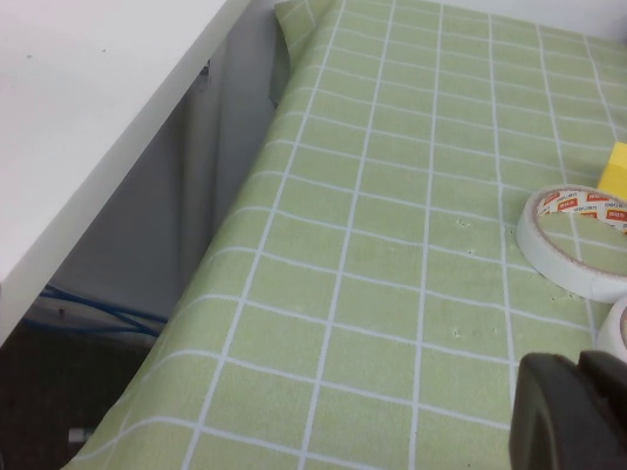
### What depth does the camera see the spot at 7,148 at? Give it in m.
0.444 m

### What depth does the camera see the spot at 372,413 at? Give it in m.
0.336 m

### What depth does the camera see the spot at 304,423 at? Give it in m.
0.326 m

### What depth does the camera see the spot at 499,258 at? Give it in m.
0.437 m

### What depth does the camera see the spot at 306,308 at? Give it in m.
0.381 m

### What depth does the camera see the spot at 390,189 at? Give it in m.
0.476 m

### What depth would a depth sensor at the camera report for the spot at 515,450? Give it in m.
0.115 m

